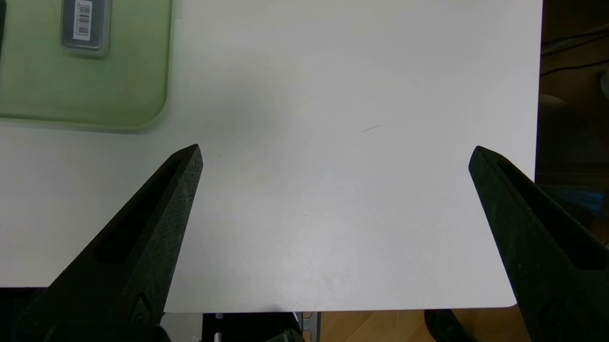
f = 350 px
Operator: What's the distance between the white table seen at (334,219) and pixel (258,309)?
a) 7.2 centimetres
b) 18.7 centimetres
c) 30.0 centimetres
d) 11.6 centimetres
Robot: d)
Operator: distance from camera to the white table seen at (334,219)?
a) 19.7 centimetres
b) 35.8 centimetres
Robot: b)
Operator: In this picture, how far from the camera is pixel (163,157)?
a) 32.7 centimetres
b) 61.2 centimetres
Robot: a)
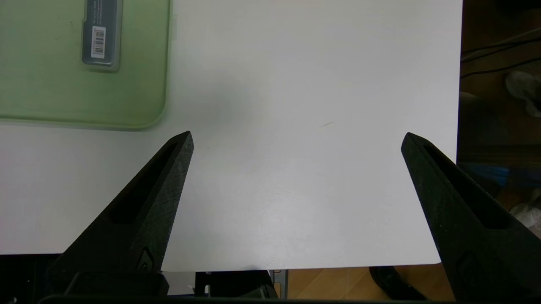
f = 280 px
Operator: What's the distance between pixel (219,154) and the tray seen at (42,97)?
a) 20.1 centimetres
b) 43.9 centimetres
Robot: a)
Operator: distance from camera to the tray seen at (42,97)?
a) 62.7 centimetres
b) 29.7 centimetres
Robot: b)
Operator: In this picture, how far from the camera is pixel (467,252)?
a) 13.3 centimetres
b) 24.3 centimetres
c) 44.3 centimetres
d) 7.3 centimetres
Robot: d)
